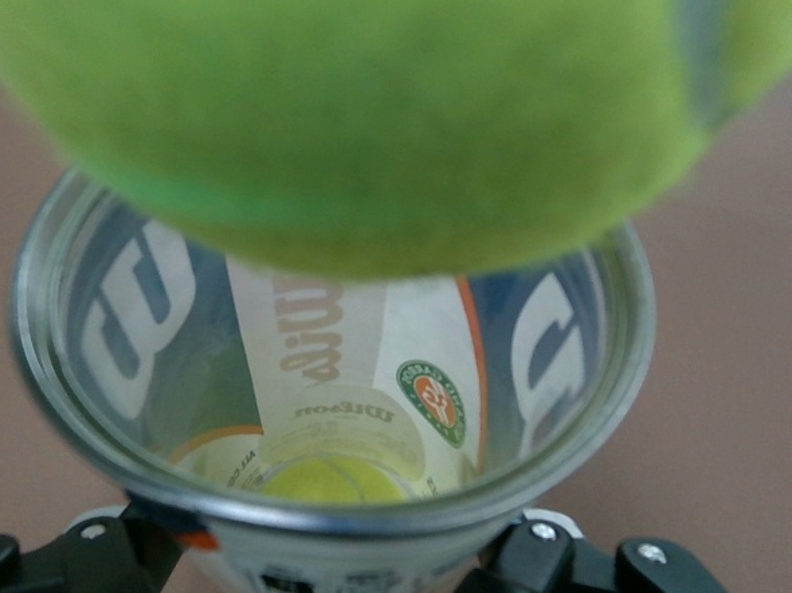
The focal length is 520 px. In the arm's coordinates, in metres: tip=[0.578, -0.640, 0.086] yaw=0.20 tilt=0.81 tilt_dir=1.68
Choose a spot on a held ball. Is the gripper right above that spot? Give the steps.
Held ball: pixel (363, 97)
Where the gripper would land: (327, 557)
Error right in the picture: about 0.000 m
Error up in the picture: about 0.018 m
Picture right, in the arm's axes = (cos(yaw), sin(yaw)) = (cos(0.20), sin(0.20)) = (0.980, 0.199)
Picture up, in the arm's axes = (-sin(yaw), cos(yaw)) = (-0.199, 0.980)
Move = error right * picture right + error up * picture up = 0.000 * (0.980, 0.199) + 0.018 * (-0.199, 0.980) = (-0.004, 0.018) m
Target = tip + move = (0.578, -0.640) + (-0.004, 0.018) = (0.574, -0.622) m
Length of the move = sqrt((-0.004)^2 + 0.018^2) = 0.018 m
Lined up (within 0.02 m)? 0.018 < 0.02, so yes
